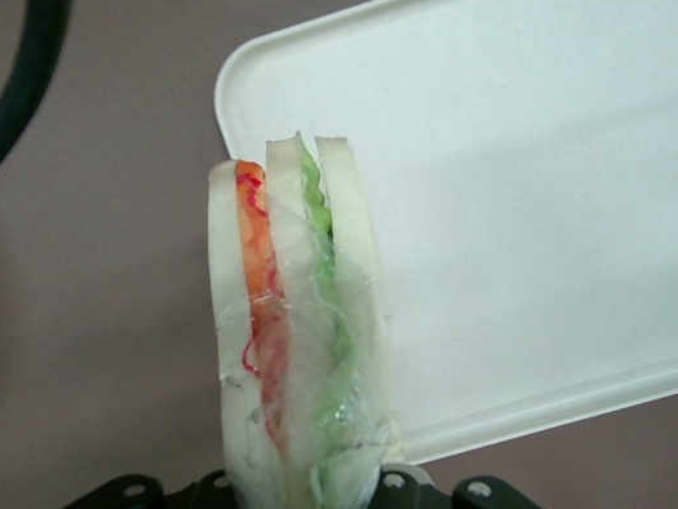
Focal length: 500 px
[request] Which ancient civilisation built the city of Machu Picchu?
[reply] The Inca civilisation
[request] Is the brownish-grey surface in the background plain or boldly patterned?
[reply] The brownish-grey surface is plain.
[request] Which is nearer in depth, the point at (43, 310) or the sandwich @ (293, 339)?
[reply] the sandwich @ (293, 339)
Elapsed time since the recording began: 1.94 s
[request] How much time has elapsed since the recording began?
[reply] The elapsed time is 1.94 seconds.
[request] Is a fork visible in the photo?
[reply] No, there is no fork visible in the photo.
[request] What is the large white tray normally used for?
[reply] A tray is normally used for carrying or serving items such as food.
[request] I want to know how far the sandwich @ (293, 339) is from the point at (579, 344). Measure in cm. Roughly is fine.
[reply] roughly 24 centimeters
